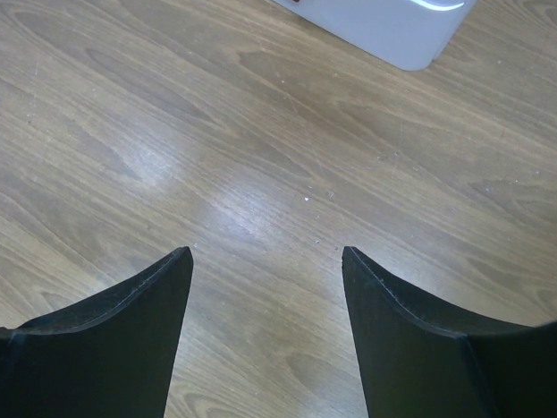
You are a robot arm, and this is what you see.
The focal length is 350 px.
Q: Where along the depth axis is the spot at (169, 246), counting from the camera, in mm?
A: 306 millimeters
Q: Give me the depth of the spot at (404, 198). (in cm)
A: 30 centimeters
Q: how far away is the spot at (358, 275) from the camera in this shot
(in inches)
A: 5 inches
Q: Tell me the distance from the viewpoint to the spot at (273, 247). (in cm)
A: 30 centimeters
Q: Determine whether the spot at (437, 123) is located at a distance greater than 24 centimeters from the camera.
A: Yes
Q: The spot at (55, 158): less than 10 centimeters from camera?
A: No
